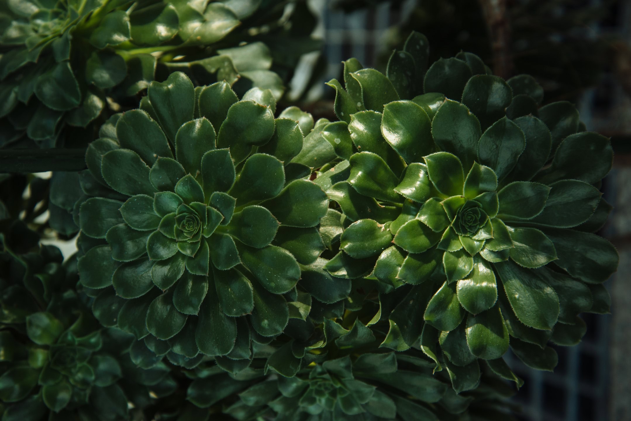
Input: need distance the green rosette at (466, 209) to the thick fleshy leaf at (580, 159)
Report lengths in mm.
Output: It comes to 72 millimeters.
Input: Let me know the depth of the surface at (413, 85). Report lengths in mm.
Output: It's 447 millimeters away.
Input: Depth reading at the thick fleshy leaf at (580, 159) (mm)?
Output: 414 millimeters.
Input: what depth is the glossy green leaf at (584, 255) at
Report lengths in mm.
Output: 409 millimeters, roughly.
